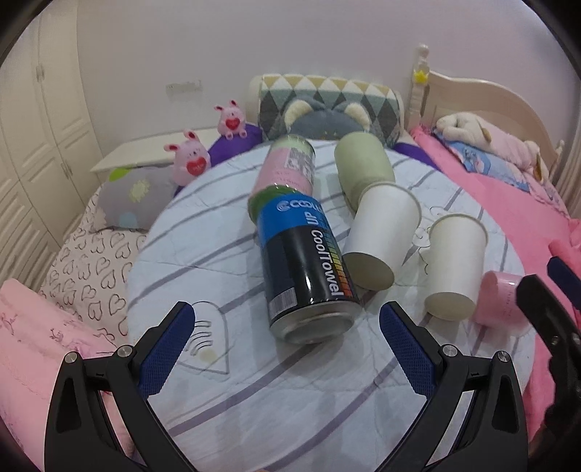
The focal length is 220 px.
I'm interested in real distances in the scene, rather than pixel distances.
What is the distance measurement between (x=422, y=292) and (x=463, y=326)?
0.06 metres

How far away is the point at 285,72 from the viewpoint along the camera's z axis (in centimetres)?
91.6

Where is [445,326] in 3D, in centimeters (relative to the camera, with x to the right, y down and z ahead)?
(15.0, 8.4, 16.0)

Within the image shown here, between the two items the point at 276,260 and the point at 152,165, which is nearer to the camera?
the point at 276,260

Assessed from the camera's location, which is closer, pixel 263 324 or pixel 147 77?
pixel 263 324

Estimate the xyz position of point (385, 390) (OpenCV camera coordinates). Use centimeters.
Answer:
(7.5, 11.5, 12.8)

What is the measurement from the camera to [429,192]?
31.1 centimetres

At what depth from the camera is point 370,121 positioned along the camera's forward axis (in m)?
0.81

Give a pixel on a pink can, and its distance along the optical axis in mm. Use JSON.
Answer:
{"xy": [290, 167], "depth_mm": 223}

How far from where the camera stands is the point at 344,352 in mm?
153

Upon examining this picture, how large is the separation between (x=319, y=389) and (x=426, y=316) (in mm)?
118

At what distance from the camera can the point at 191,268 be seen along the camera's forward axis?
0.677ft

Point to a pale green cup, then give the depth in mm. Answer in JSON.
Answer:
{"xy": [363, 163], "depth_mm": 251}

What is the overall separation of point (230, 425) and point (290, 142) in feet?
0.99

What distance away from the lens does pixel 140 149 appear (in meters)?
1.07

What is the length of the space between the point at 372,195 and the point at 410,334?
0.502ft

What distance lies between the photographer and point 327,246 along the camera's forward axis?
15.4 cm

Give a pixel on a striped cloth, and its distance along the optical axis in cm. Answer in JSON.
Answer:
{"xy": [203, 254], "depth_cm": 21.9}

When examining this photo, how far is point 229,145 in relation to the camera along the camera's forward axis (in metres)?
0.74
